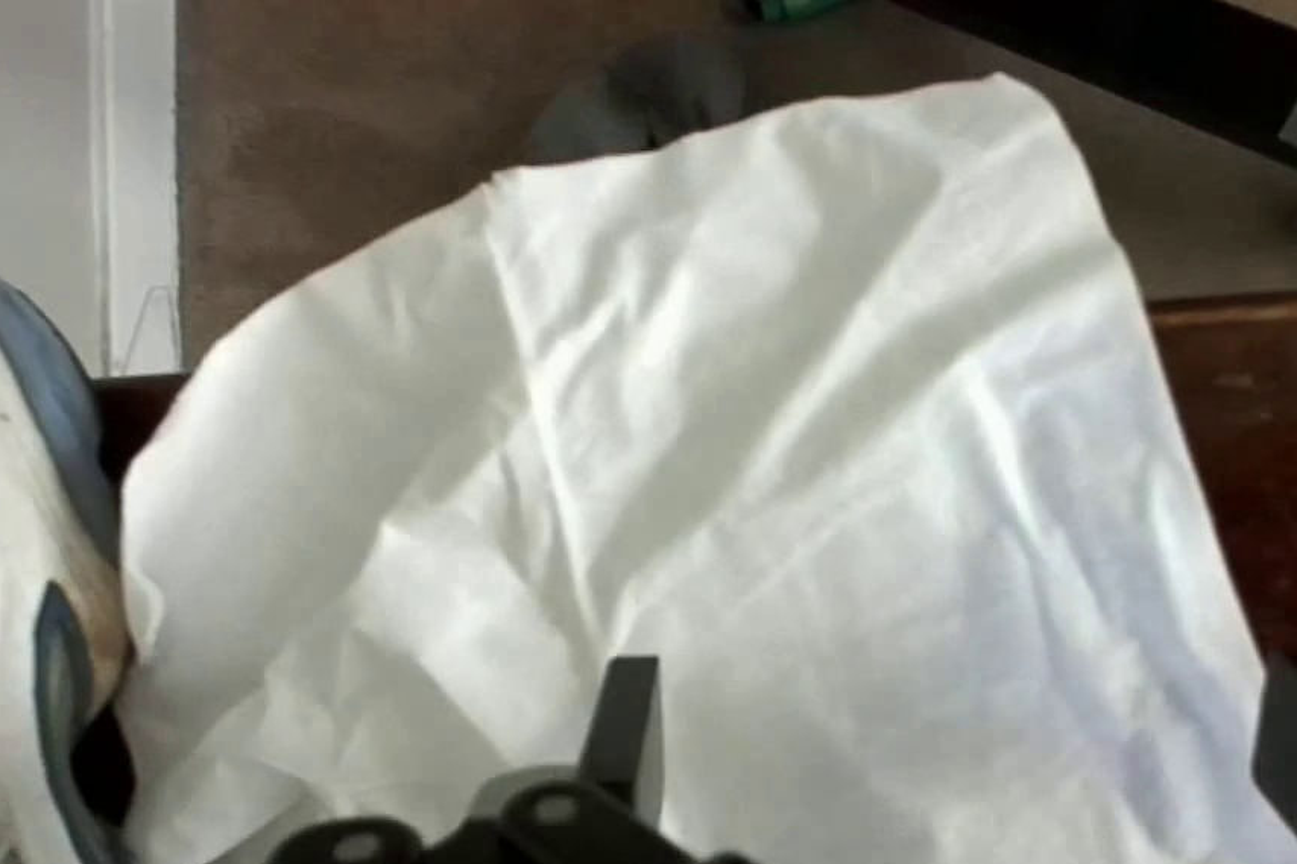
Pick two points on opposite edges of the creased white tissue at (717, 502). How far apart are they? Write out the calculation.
Actual span ~ 19.2 cm
Edges: (128, 478), (1212, 523)
Span in the image = sqrt((1212 - 128)**2 + (523 - 478)**2) = 1085 px
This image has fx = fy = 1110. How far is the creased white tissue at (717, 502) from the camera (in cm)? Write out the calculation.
Depth = focal length * actual span / span in the image = 1110 * 19.2 / 1085 = 19.6 cm
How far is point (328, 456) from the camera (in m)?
0.20
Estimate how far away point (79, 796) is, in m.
0.21
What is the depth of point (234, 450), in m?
0.21
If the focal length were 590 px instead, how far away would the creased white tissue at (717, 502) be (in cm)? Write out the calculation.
Depth = focal length * actual span / span in the image = 590 * 19.2 / 1085 = 10.4 cm
